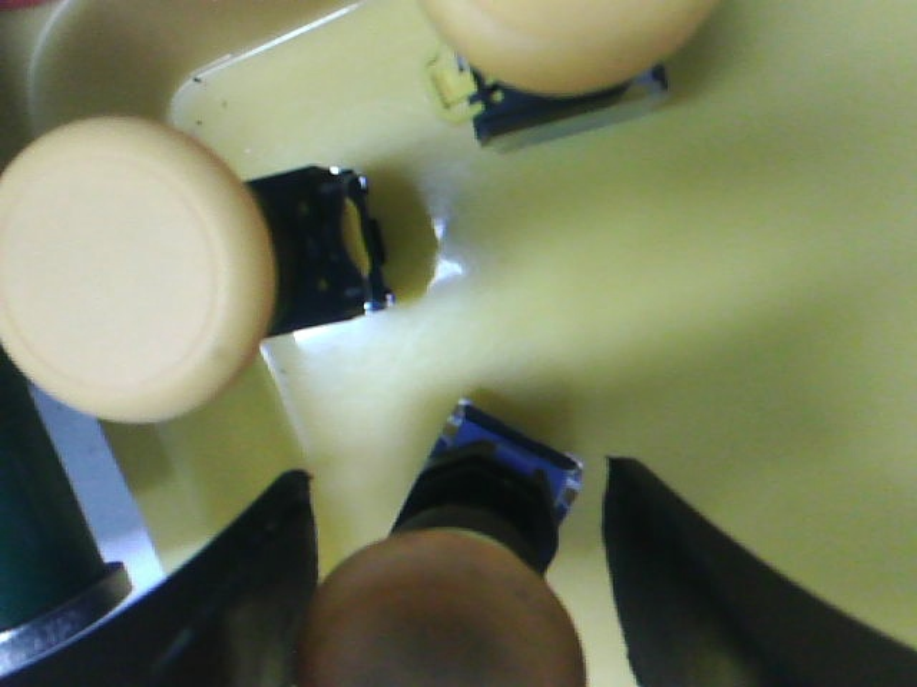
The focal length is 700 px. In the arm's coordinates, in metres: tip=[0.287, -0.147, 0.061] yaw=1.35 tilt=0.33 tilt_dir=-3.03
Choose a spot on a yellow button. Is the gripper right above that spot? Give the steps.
Yellow button: pixel (138, 278)
Going straight down, the gripper lands at: (471, 520)
Error right in the image ≈ -0.037 m
Error up in the image ≈ 0.041 m
Image right, in the arm's axes = (cos(yaw), sin(yaw)) = (cos(1.35), sin(1.35)) = (0.219, 0.976)
Image up, in the arm's axes = (-sin(yaw), cos(yaw)) = (-0.976, 0.219)
Move = error right × image right + error up × image up = -0.037 × (0.219, 0.976) + 0.041 × (-0.976, 0.219) = (-0.048, -0.027) m
New position = tip + move = (0.287, -0.147) + (-0.048, -0.027) = (0.239, -0.174) m
Length of the move = √((-0.048)² + (-0.027)²) = 0.055 m
Lined up (within 0.02 m)? 0.055 ≥ 0.02, so no
